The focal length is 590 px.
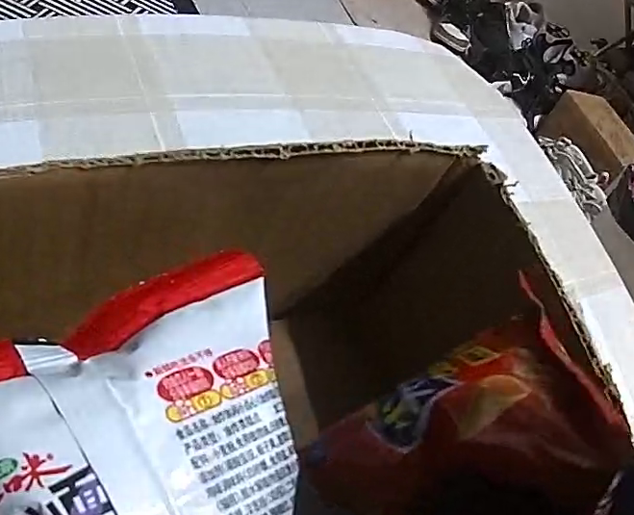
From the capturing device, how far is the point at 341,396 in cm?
24.4

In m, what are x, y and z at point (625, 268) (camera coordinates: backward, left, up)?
(-1.003, -0.588, -0.007)

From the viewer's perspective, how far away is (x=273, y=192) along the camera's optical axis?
0.181 meters

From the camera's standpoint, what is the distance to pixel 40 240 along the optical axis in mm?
152

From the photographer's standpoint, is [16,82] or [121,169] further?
[16,82]

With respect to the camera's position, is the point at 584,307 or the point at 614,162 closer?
the point at 584,307

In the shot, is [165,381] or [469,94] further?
[469,94]

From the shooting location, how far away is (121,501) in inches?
3.02

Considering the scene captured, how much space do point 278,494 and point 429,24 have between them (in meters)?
1.967

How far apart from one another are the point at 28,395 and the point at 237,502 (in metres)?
0.037

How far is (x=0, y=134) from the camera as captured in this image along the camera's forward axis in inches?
9.88

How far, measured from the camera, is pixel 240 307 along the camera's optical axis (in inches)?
4.01

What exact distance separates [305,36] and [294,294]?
0.778 ft

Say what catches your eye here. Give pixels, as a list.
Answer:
- open cardboard box (70, 211)
- red bag (474, 432)

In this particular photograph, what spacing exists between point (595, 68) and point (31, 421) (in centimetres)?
206.8

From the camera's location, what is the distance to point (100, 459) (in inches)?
3.05

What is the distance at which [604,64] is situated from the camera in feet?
5.731

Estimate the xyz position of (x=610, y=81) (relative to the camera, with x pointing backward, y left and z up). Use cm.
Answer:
(-169.1, -98.0, 56.3)
